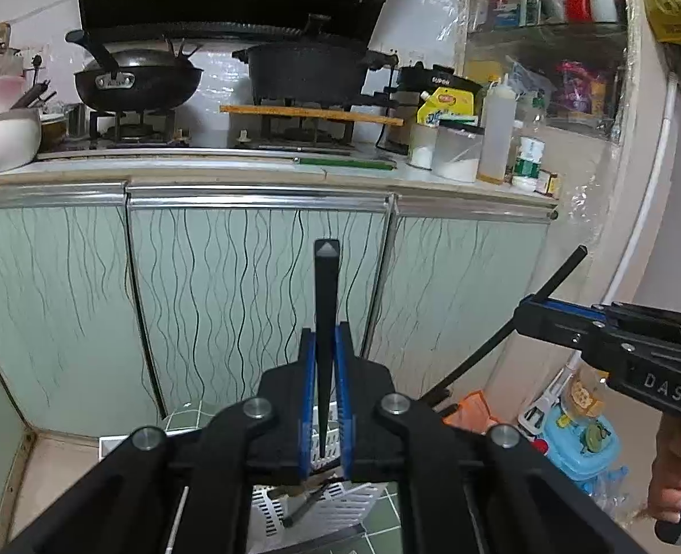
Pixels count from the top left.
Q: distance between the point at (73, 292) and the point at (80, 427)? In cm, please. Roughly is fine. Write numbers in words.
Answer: forty-four centimetres
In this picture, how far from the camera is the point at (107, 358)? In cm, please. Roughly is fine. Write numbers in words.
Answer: sixty centimetres
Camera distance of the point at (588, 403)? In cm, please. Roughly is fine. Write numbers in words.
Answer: seventy-two centimetres
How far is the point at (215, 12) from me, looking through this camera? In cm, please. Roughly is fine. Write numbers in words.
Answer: seventy-five centimetres
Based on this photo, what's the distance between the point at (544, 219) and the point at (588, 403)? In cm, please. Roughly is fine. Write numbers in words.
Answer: fifty centimetres
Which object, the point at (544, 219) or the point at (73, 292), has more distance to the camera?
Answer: the point at (544, 219)
